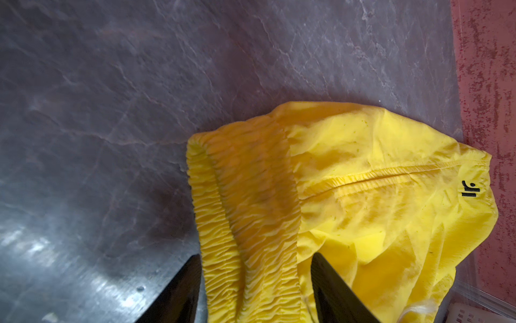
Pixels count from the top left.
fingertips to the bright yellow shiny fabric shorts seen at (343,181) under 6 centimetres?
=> no
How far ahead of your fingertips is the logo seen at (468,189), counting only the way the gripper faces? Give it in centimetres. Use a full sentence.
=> Counting only the direction the gripper points, the logo seen at (468,189) is ahead of the jaw tips by 18.7 centimetres.
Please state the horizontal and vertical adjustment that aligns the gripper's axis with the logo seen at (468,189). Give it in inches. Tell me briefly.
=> It's 14.3 inches to the right and 3.5 inches down.
